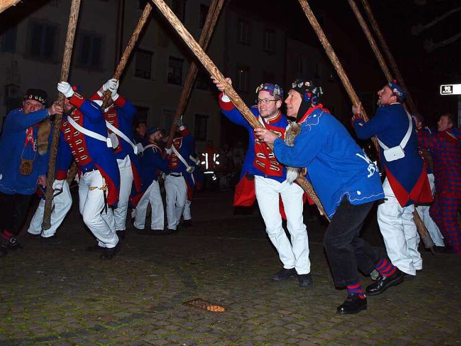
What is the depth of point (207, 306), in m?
4.840
